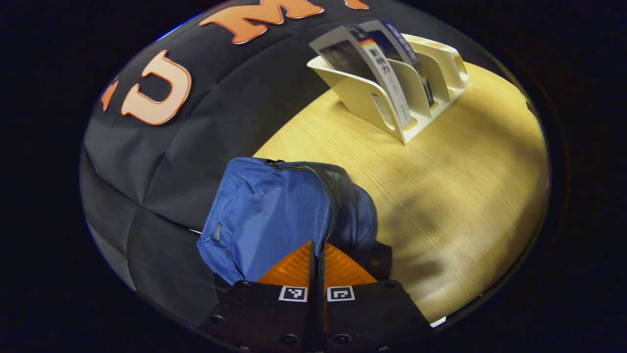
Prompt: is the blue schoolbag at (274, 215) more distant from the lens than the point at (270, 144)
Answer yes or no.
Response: No

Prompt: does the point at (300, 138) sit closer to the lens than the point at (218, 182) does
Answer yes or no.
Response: Yes

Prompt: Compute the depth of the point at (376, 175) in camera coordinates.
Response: Approximately 24.5 cm

